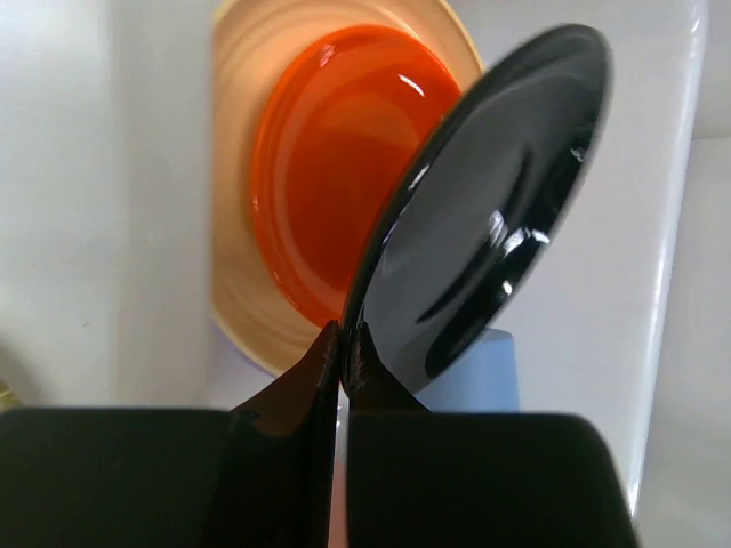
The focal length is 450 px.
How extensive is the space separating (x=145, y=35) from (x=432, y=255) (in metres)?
0.150

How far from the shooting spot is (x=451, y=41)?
0.229 meters

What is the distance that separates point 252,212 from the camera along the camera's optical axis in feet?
0.638

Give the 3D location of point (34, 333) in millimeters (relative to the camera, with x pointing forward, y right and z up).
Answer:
(178, -133, -22)

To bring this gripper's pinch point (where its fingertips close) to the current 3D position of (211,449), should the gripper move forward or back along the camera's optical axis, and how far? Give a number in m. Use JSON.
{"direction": "back", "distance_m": 0.117}

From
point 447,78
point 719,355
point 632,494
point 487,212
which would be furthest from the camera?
point 719,355

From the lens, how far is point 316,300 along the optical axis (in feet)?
0.715

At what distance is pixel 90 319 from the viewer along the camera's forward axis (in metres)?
0.189

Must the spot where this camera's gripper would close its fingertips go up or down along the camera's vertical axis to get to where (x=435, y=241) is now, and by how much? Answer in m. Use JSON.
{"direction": "up", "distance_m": 0.030}

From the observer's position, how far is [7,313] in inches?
6.74

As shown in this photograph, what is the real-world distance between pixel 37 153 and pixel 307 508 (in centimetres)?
17.9

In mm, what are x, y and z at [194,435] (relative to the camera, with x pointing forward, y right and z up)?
(33, -13, -12)

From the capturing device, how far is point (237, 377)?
235mm

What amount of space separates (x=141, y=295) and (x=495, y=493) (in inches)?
7.92

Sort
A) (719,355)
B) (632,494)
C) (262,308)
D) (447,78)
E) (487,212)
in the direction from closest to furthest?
1. (487,212)
2. (262,308)
3. (447,78)
4. (632,494)
5. (719,355)

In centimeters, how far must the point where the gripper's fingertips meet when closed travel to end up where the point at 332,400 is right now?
6.2

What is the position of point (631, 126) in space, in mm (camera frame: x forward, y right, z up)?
(276, 165, 94)

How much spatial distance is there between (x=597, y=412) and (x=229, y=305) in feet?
0.817

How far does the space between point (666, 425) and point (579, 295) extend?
496mm

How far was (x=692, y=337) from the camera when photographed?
62.1 centimetres

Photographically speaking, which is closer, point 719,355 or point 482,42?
point 482,42

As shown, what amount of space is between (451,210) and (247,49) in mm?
109

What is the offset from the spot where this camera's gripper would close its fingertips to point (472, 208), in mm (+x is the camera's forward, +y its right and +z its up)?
(23, 47, 43)

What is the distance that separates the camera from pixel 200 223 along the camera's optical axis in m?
0.207

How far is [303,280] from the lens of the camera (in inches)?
8.34

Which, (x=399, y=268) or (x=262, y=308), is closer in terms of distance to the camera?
(x=399, y=268)

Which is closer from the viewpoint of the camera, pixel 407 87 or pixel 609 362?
pixel 407 87
